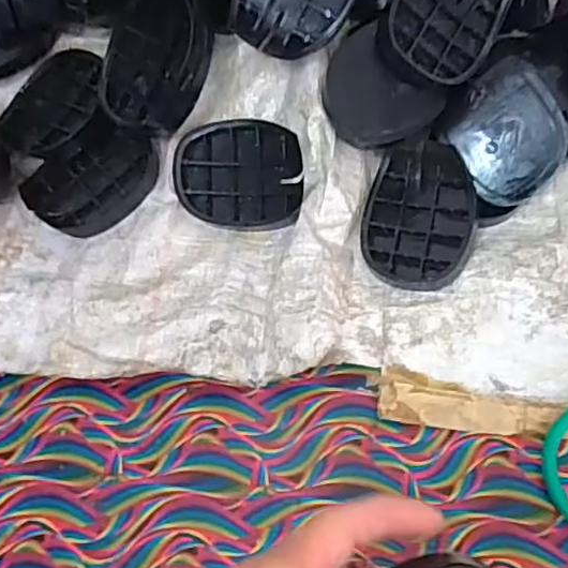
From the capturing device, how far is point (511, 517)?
0.391 m

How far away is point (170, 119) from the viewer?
549 mm

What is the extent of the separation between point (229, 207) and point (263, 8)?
158 mm

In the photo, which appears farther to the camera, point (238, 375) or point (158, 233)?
point (158, 233)

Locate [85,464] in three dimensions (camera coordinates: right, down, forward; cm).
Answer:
(-13.6, 12.5, 43.7)

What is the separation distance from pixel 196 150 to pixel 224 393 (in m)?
0.221

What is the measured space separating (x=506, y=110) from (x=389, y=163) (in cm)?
10.0

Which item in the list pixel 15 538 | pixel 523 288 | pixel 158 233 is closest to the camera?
pixel 15 538

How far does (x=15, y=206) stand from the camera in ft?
1.884

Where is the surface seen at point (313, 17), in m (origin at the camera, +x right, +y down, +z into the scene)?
(0.024, -0.209, 0.519)

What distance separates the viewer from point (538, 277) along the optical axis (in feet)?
1.589

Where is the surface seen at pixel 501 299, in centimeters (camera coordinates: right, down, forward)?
(16.6, 1.2, 47.5)

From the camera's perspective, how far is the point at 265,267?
518mm

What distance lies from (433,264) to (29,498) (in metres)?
0.334

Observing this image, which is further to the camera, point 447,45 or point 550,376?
point 447,45

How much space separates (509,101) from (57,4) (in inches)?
15.55

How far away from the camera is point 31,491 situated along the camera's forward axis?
43.0 cm

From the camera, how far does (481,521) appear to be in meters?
0.391

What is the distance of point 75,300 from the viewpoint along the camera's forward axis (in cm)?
50.6

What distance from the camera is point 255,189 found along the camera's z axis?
21.28 inches

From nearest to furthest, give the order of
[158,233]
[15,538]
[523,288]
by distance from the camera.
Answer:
[15,538]
[523,288]
[158,233]

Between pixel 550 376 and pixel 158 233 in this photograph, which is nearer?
pixel 550 376
